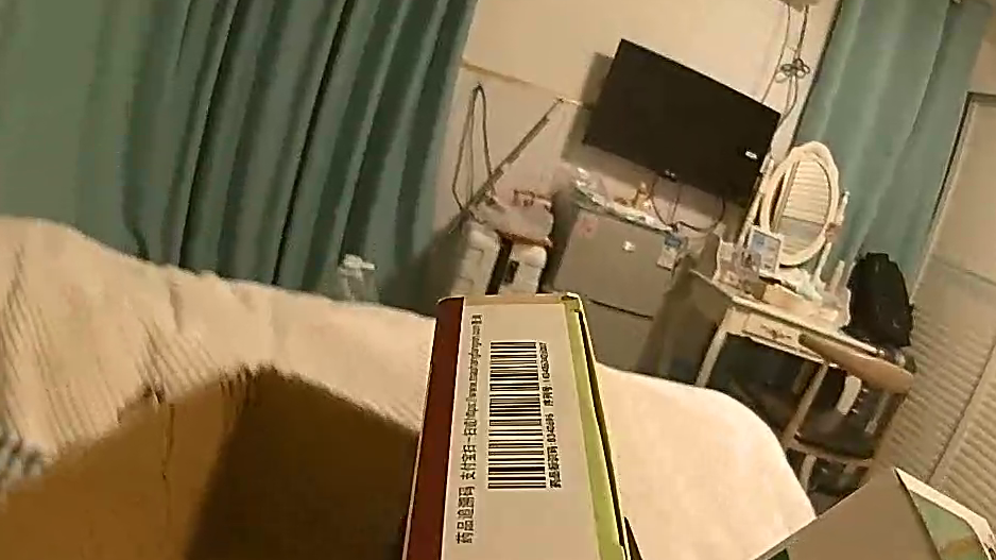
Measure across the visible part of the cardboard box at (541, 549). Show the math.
Actual span: about 2.9 cm
Edges: (406, 549), (625, 549)
Span in the image = 625 - 406 = 219 px
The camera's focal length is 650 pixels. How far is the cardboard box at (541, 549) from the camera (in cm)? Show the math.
Depth = focal length * actual span / span in the image = 650 * 2.9 / 219 = 8.6 cm
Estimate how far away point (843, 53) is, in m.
2.230
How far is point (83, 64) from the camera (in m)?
1.116
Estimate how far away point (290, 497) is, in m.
0.419
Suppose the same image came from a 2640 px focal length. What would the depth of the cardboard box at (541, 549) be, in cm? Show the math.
Depth = focal length * actual span / span in the image = 2640 * 2.9 / 219 = 35.0 cm
